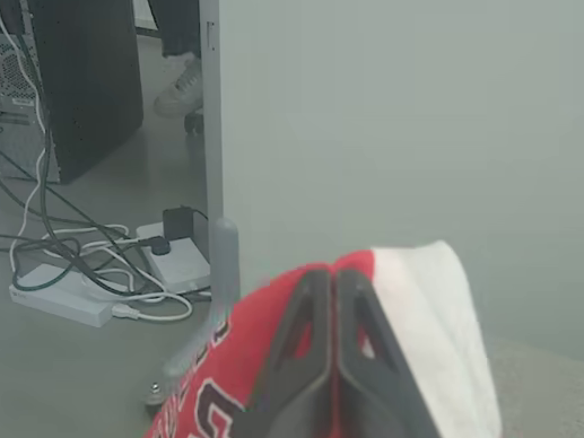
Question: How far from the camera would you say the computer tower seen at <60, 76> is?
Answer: 54.4 in.

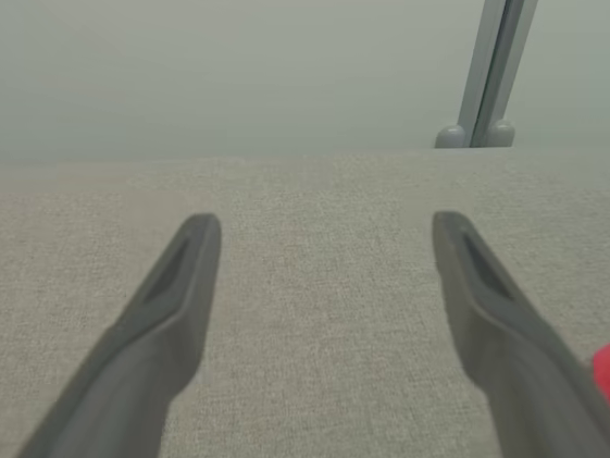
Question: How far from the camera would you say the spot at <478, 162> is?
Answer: 15.4 in.

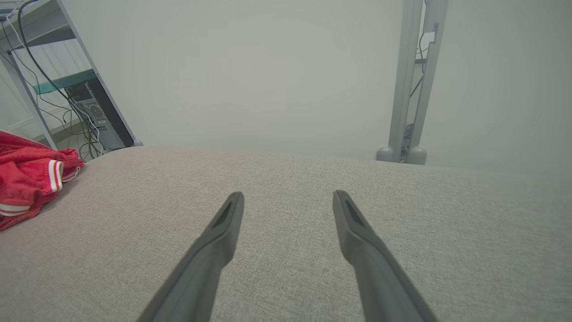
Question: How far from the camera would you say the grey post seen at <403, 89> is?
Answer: 18.9 in.

